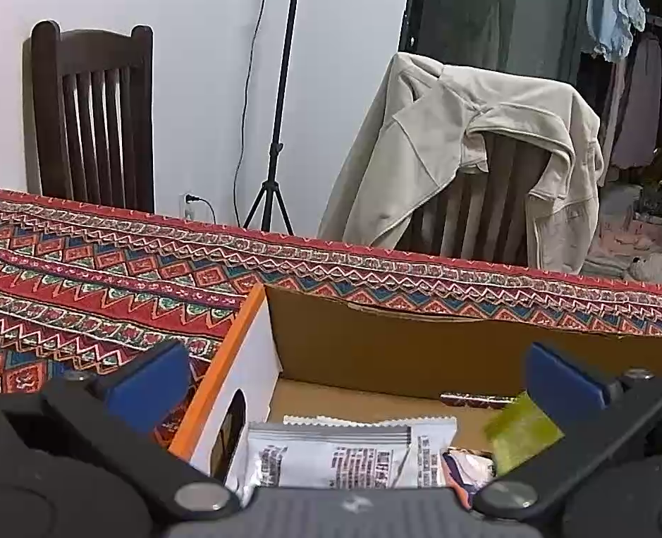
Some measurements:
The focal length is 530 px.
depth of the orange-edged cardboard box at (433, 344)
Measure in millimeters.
approx. 342 millimeters

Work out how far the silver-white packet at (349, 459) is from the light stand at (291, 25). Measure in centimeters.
approx. 163.5 centimeters

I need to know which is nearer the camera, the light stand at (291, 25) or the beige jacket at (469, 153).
the beige jacket

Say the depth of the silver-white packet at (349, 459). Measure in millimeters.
approx. 182 millimeters

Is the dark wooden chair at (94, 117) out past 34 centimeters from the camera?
yes

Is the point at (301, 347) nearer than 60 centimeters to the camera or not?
yes

